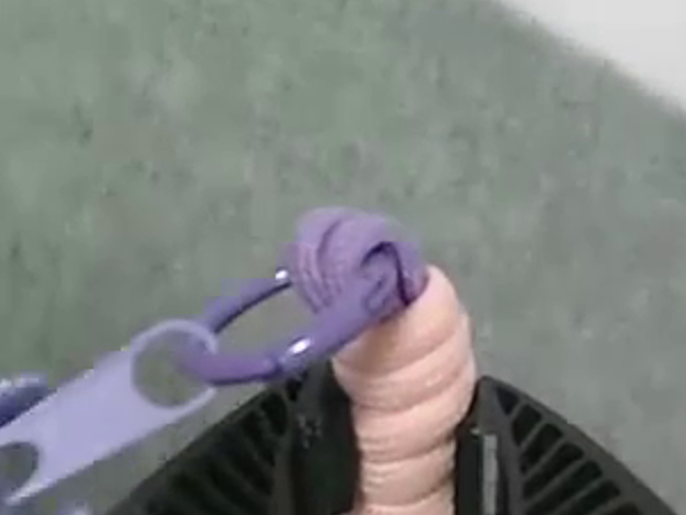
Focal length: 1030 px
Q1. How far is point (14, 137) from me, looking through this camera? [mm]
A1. Close to 354 millimeters.

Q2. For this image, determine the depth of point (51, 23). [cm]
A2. The camera is 38.4 centimeters from point (51, 23).

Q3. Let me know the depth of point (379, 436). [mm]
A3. That's 124 millimeters.

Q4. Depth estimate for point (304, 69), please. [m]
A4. About 0.398 meters from the camera.

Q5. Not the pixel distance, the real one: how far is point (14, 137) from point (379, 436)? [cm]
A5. Around 26.3 centimeters.

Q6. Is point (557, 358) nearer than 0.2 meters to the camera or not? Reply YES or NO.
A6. NO

